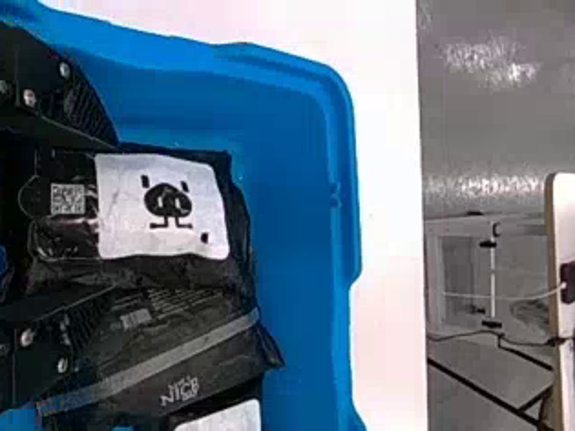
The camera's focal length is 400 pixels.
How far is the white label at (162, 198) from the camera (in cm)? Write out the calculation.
True size ≈ 4.9 cm
Edge pixels: (162, 156), (162, 254)
Apparent size = 254 − 156 = 98 px
Distance from the camera = focal length × true size ÷ apparent size = 400 × 4.9 ÷ 98 = 20.0 cm
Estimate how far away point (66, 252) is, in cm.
16.4
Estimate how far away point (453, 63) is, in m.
1.89
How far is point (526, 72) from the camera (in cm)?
234.6
